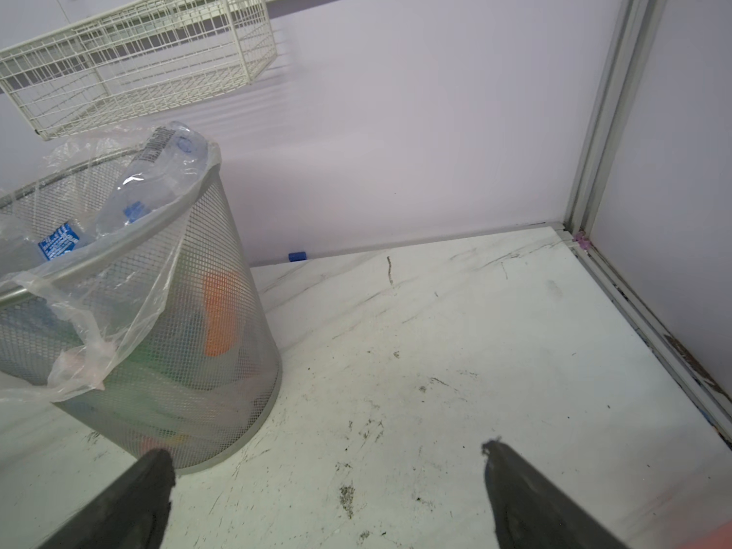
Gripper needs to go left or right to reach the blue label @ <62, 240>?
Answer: left
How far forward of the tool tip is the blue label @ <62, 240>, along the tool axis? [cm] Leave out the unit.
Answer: 26.1
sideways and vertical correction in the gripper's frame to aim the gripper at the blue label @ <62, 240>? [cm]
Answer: left: 26.9 and down: 3.7
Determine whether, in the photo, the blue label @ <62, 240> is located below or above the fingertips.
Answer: above
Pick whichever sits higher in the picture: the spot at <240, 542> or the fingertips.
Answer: the fingertips
